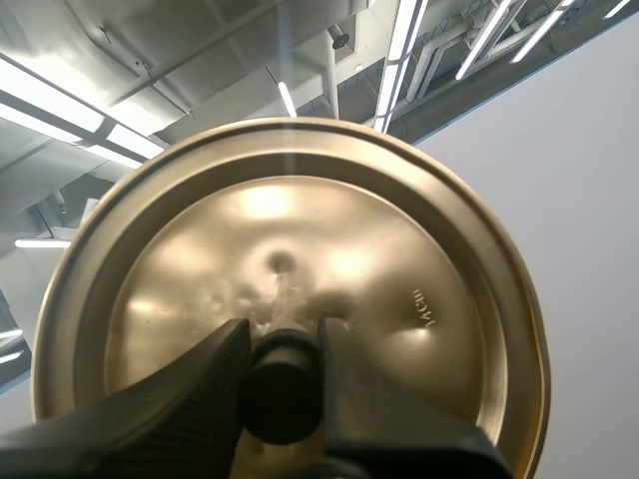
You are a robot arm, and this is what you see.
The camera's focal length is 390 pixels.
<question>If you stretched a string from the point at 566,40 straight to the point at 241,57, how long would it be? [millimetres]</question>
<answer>Close to 3021mm.</answer>
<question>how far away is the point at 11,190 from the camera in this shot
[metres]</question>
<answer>I'd say 2.614m.</answer>
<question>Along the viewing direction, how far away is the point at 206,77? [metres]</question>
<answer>The camera is 2.458m from the point at 206,77.</answer>
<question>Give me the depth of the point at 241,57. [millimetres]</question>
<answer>2407mm.</answer>
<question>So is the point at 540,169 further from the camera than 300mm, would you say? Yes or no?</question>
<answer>Yes</answer>
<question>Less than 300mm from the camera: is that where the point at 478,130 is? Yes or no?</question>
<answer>No</answer>
